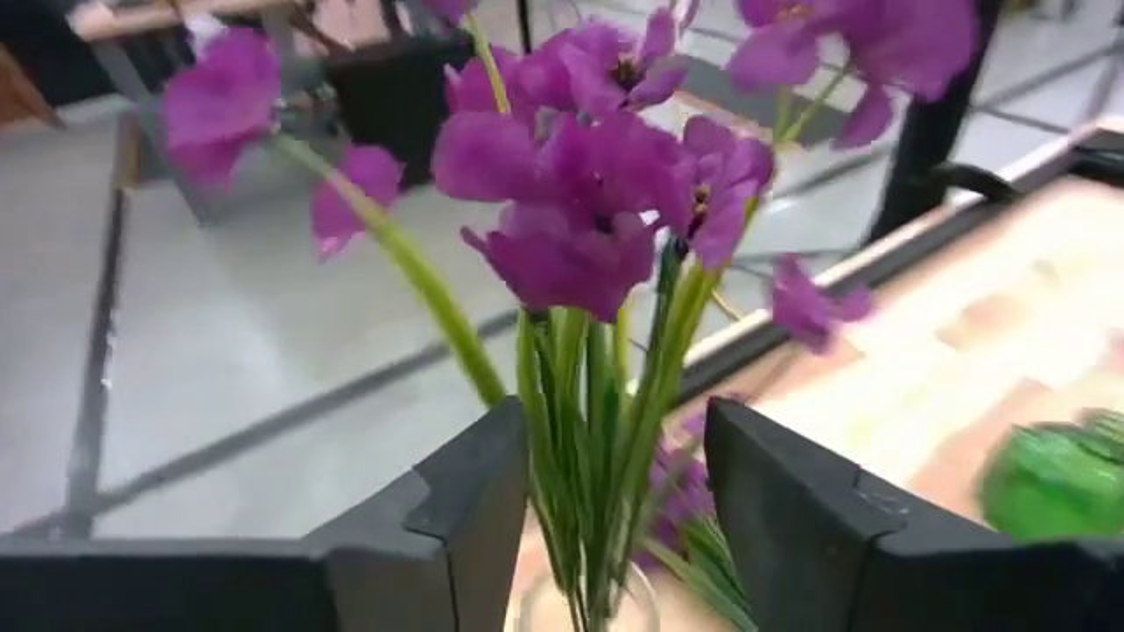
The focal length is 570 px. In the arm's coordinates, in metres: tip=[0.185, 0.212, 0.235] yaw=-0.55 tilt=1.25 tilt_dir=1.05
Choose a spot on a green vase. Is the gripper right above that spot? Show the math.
Green vase: at (1051, 481)
Where the gripper would land: below the image
Gap right in the image: about 0.230 m
Gap up in the image: about 0.106 m
Image right, in the arm's axes = (cos(yaw), sin(yaw)) = (cos(-0.55), sin(-0.55)) = (0.853, -0.523)
Image up, in the arm's axes = (-sin(yaw), cos(yaw)) = (0.523, 0.853)
Move = gap right * image right + gap up * image up = 0.230 * (0.853, -0.523) + 0.106 * (0.523, 0.853) = (0.252, -0.030) m
New position = tip + move = (0.185, 0.212) + (0.252, -0.030) = (0.437, 0.182) m
Distance to move = sqrt(0.252^2 + (-0.030)^2) = 0.254 m
Lined up (within 0.02 m)? 0.254 >= 0.02, so no
